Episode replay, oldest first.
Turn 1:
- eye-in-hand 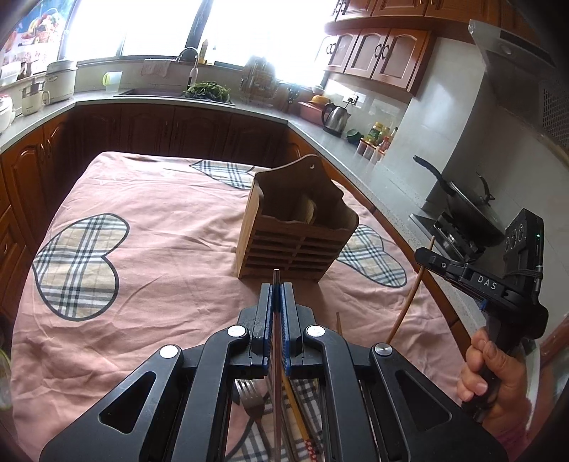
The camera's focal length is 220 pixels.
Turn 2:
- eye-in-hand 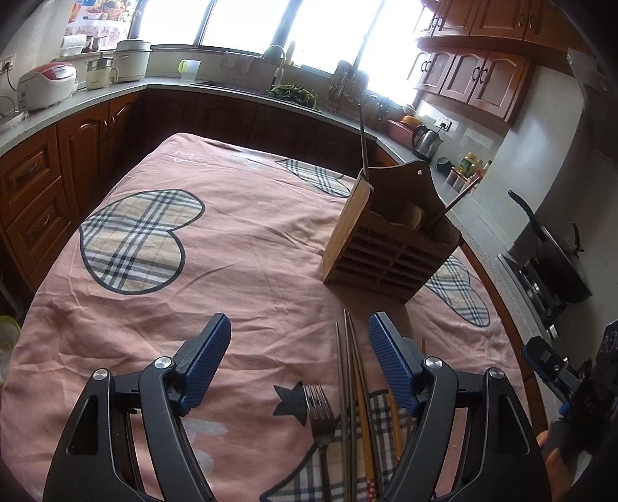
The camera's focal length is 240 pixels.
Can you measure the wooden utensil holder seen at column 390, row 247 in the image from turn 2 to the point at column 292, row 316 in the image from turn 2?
The segment joining the wooden utensil holder seen at column 390, row 247 in the image from turn 2 and the point at column 292, row 316 in the image from turn 2 has a length of 14.0 cm.

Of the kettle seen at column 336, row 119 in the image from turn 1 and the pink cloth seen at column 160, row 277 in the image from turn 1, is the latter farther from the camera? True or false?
False.

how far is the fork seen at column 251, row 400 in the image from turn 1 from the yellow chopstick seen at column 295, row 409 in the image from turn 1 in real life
The distance separating the yellow chopstick seen at column 295, row 409 in the image from turn 1 and the fork seen at column 251, row 400 in the image from turn 1 is roughly 5.3 cm.

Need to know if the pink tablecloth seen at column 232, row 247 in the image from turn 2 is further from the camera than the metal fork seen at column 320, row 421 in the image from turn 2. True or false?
True.

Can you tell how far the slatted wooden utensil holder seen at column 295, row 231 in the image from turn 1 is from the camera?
The slatted wooden utensil holder seen at column 295, row 231 in the image from turn 1 lies at roughly 28.2 cm from the camera.

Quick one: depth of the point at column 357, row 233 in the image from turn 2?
The point at column 357, row 233 in the image from turn 2 is at a depth of 26.1 cm.

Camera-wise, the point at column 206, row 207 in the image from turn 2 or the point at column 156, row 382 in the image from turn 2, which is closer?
When the point at column 206, row 207 in the image from turn 2 and the point at column 156, row 382 in the image from turn 2 are compared by distance to the camera, the closer is the point at column 156, row 382 in the image from turn 2.

